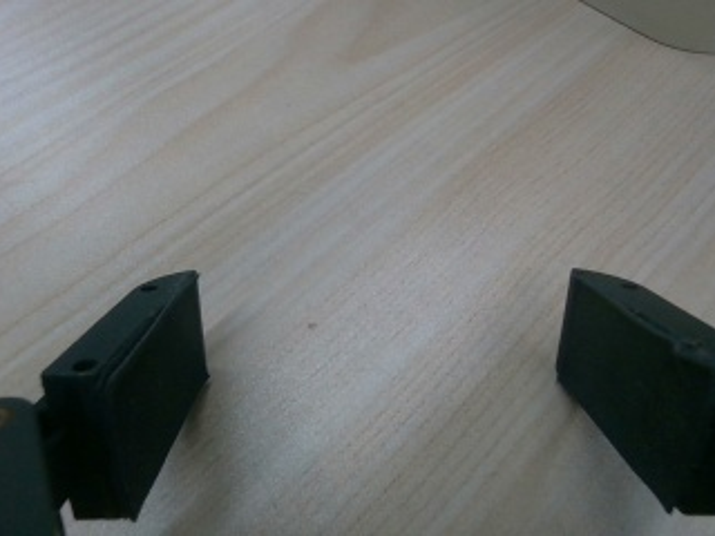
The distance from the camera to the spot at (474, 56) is 16 cm.
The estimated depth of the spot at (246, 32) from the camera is 16 cm.
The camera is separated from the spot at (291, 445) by 10 cm.
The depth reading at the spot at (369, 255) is 12 cm.
